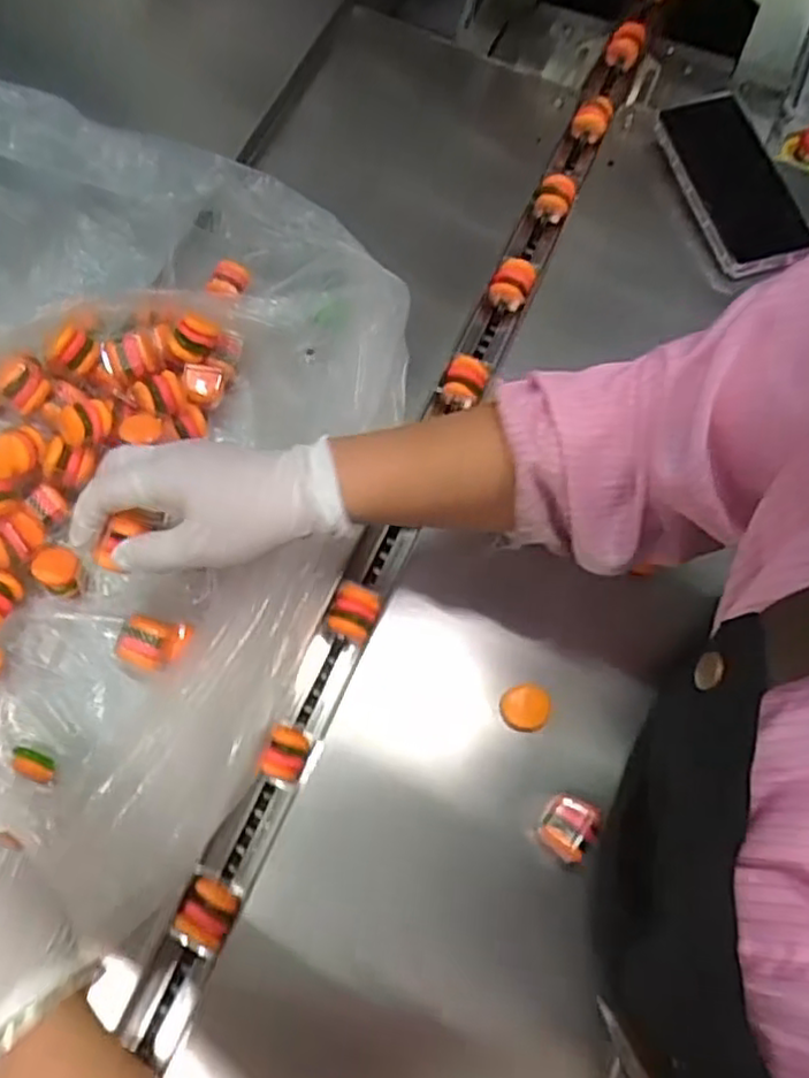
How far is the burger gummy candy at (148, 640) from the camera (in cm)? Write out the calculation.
Opposite edges: (116, 641), (189, 641)
Real size ≈ 4.8 cm
Size in the image = 189 - 116 = 73 px
Focal length ≈ 760 px
Distance = focal length × real size / size in the image = 760 × 4.8 / 73 = 50.0 cm
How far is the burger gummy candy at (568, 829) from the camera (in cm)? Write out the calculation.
Opposite edges: (583, 799), (555, 858)
Real size ≈ 3.9 cm
Size in the image = √((583 - 555)² + (858 - 799)²) = 65 px
Distance = focal length × real size / size in the image = 760 × 3.9 / 65 = 45.6 cm
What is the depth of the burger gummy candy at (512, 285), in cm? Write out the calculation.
Opposite edges: (523, 258), (499, 310)
Real size ≈ 4.7 cm
Size in the image = √((523 - 499)² + (310 - 258)²) = 57 px
Distance = focal length × real size / size in the image = 760 × 4.7 / 57 = 62.7 cm
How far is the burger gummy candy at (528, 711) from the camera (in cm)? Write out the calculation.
Opposite edges: (498, 707), (552, 707)
Real size ≈ 3.5 cm
Size in the image = 552 - 498 = 54 px
Distance = focal length × real size / size in the image = 760 × 3.5 / 54 = 49.3 cm
